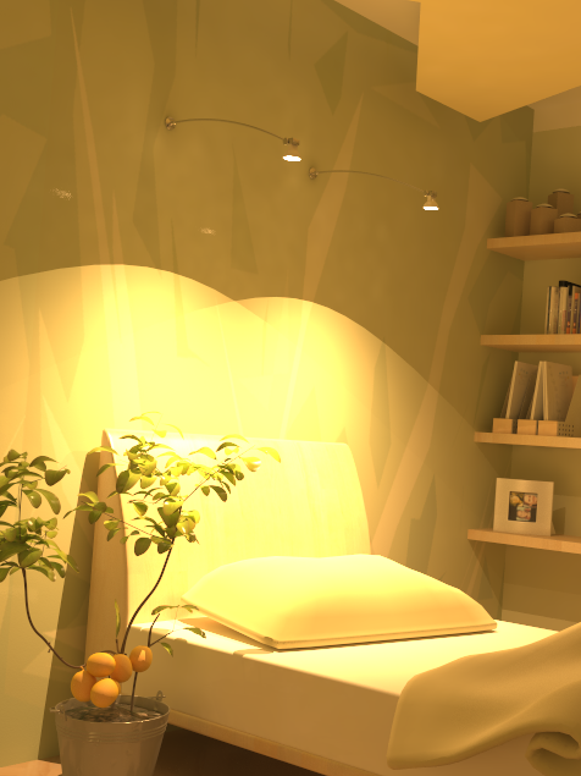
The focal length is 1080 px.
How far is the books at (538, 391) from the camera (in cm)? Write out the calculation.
Endpoints: (544, 363), (533, 419)
Physical span ~ 23.3 cm
Apparent span = sqrt((544 - 533)**2 + (419 - 363)**2) = 57 px
Depth = focal length * physical span / apparent span = 1080 * 23.3 / 57 = 441.5 cm
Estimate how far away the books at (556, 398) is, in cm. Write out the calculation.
Endpoints: (559, 364), (556, 435)
Physical span ~ 28.7 cm
Apparent span = sqrt((559 - 556)**2 + (435 - 364)**2) = 71 px
Depth = focal length * physical span / apparent span = 1080 * 28.7 / 71 = 436.6 cm
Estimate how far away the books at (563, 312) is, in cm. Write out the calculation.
Endpoints: (565, 286), (562, 333)
Physical span ~ 18.9 cm
Apparent span = sqrt((565 - 562)**2 + (333 - 286)**2) = 47 px
Depth = focal length * physical span / apparent span = 1080 * 18.9 / 47 = 434.3 cm
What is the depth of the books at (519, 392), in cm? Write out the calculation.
Endpoints: (528, 362), (513, 423)
Physical span ~ 25.9 cm
Apparent span = sqrt((528 - 513)**2 + (423 - 362)**2) = 63 px
Depth = focal length * physical span / apparent span = 1080 * 25.9 / 63 = 444.0 cm
